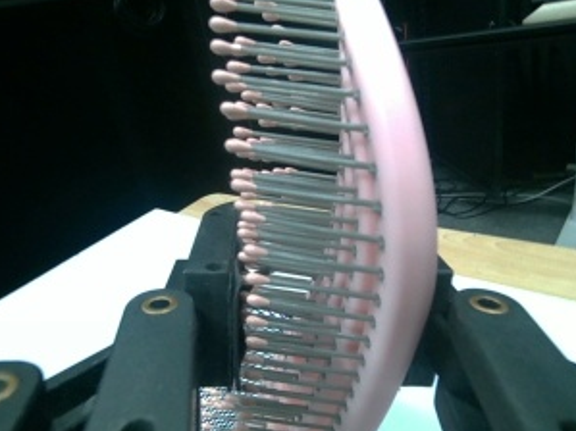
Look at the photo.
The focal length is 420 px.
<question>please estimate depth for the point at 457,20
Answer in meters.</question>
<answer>1.503 meters.</answer>
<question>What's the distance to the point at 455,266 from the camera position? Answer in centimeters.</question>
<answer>37.6 centimeters.</answer>
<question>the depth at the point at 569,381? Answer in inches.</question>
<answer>2.2 inches.</answer>
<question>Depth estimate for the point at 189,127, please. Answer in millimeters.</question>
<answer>1412 millimeters.</answer>
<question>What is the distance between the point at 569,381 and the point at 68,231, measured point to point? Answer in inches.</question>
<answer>49.9 inches.</answer>
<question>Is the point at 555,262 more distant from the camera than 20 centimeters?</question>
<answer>Yep.</answer>
